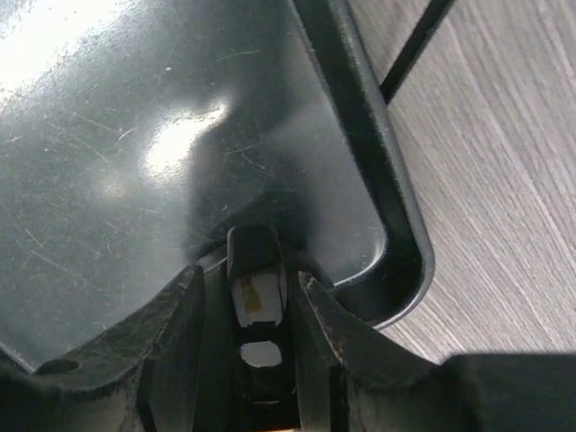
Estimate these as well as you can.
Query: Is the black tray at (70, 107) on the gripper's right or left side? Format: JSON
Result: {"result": "left"}
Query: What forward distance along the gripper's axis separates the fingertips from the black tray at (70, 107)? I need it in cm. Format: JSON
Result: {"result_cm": 7.1}
